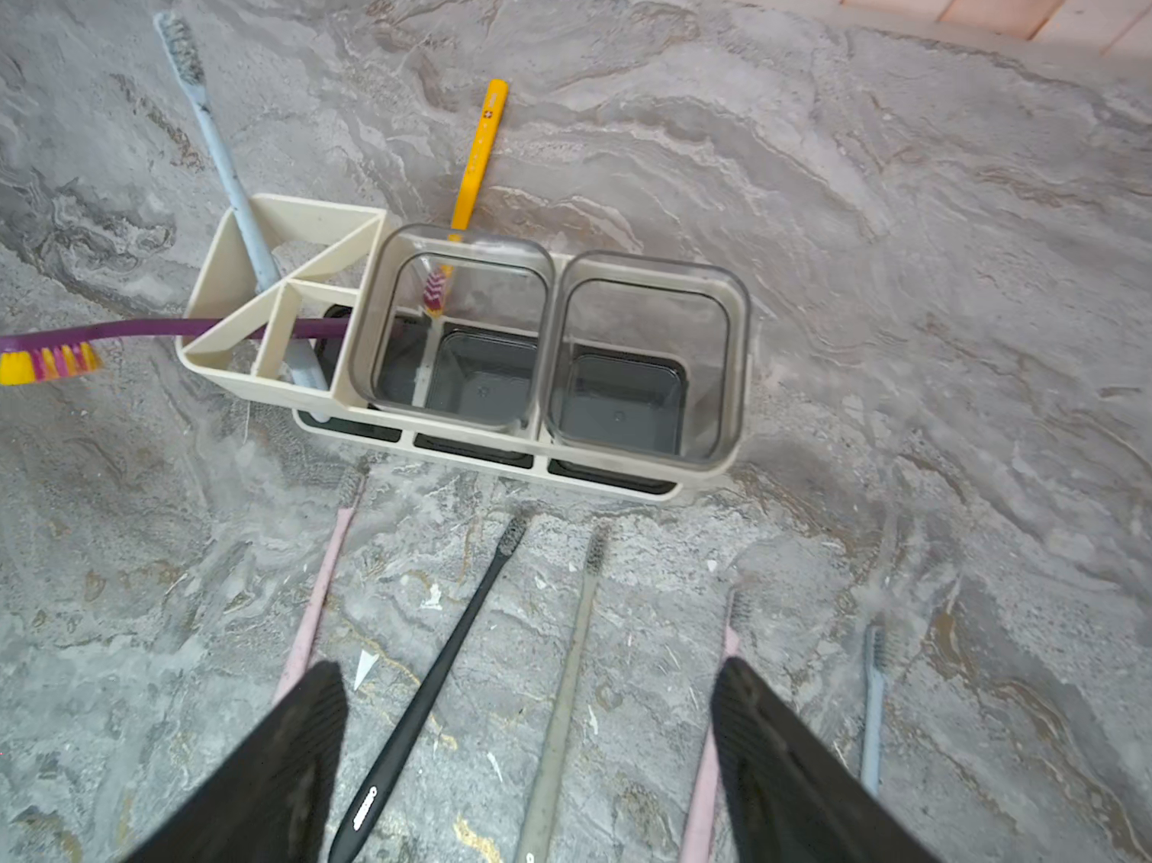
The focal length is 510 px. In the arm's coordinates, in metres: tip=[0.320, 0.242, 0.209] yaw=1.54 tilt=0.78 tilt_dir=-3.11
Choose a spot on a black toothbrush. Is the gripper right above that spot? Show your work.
Black toothbrush: pixel (381, 778)
Going straight down, the gripper lands at: (558, 616)
Gap right in the picture ≈ -0.091 m
Gap up in the picture ≈ -0.073 m
Picture right, in the arm's axes = (cos(yaw), sin(yaw)) = (cos(1.54), sin(1.54)) = (0.031, 1.000)
Picture up, in the arm's axes = (-sin(yaw), cos(yaw)) = (-1.000, 0.031)
Move = gap right · picture right + gap up · picture up = -0.091 · (0.031, 1.000) + (-0.073) · (-1.000, 0.031) = (0.070, -0.093) m
New position = tip + move = (0.320, 0.242) + (0.070, -0.093) = (0.390, 0.149) m
Length of the move = √(0.070² + (-0.093)²) = 0.116 m
Lined up (within 0.02 m)? 0.116 ≥ 0.02, so no
